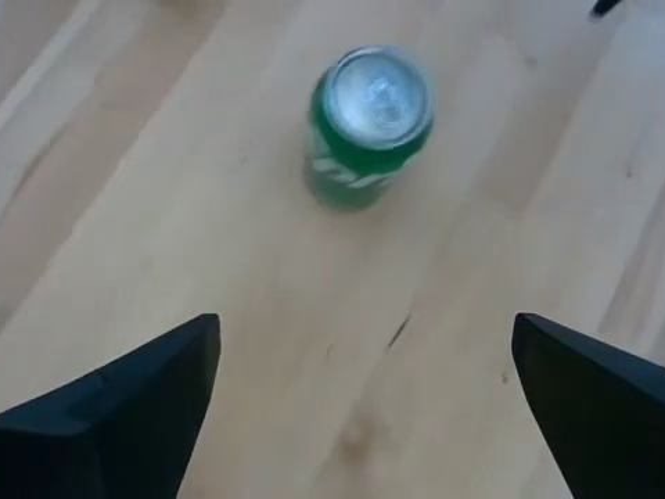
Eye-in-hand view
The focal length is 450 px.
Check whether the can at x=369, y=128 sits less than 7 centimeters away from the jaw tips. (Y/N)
N

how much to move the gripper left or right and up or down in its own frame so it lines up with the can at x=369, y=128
1.4 centimeters right, 3.8 centimeters up

